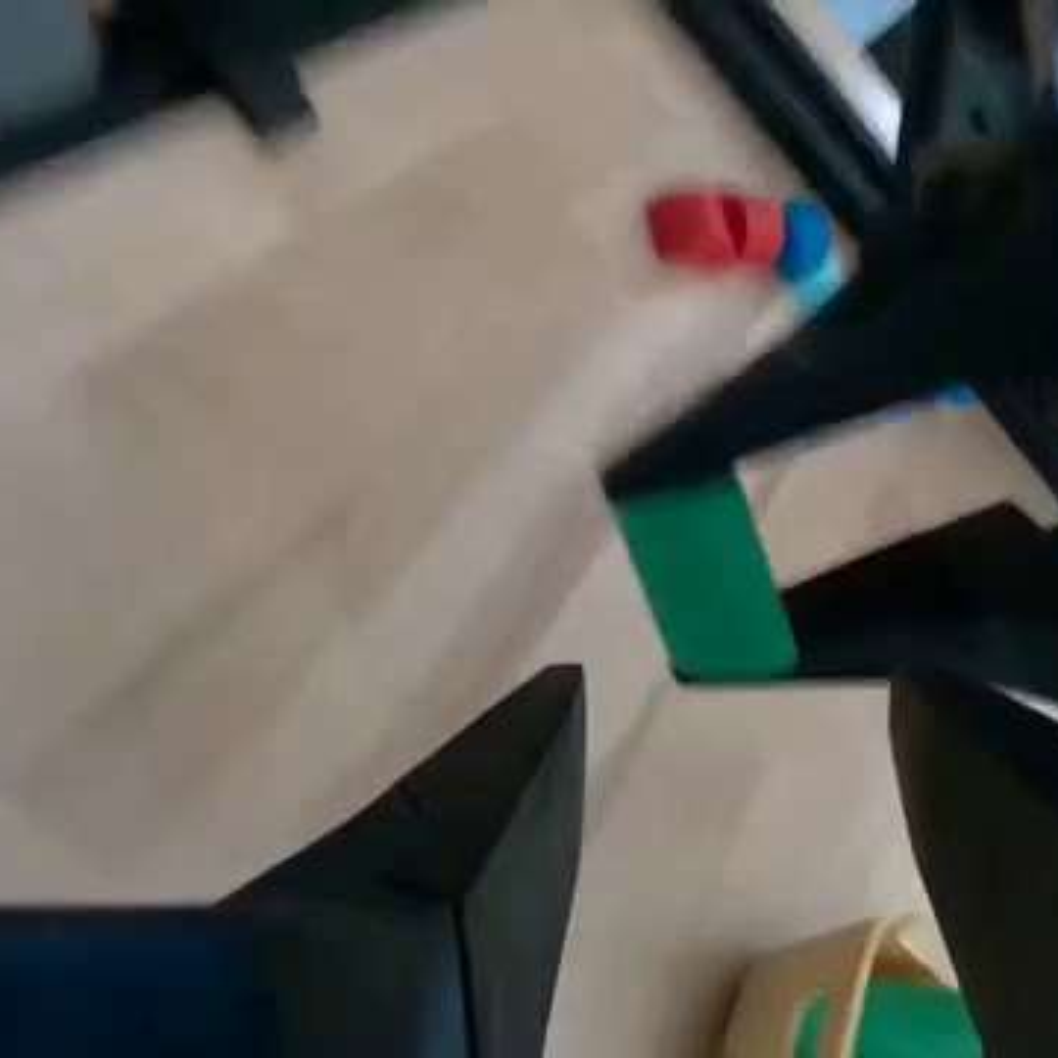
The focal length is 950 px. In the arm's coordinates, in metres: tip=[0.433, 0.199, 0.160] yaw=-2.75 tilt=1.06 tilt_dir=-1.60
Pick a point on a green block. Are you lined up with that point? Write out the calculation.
Green block: at (692, 533)
Where the gripper would land if it went straight down: (275, 908)
Offset right in the image: about 0.013 m
Offset up in the image: about 0.038 m
Image right, in the arm's axes = (cos(yaw), sin(yaw)) = (cos(-2.75), sin(-2.75)) = (-0.924, -0.382)
Image up, in the arm's axes = (-sin(yaw), cos(yaw)) = (0.382, -0.924)
Move = offset right * image right + offset up * image up = 0.013 * (-0.924, -0.382) + 0.038 * (0.382, -0.924) = (0.003, -0.040) m
New position = tip + move = (0.433, 0.199) + (0.003, -0.040) = (0.436, 0.159) m
Length of the move = sqrt(0.003^2 + (-0.040)^2) = 0.040 m
Lined up (within 0.02 m)? 0.040 >= 0.02, so no
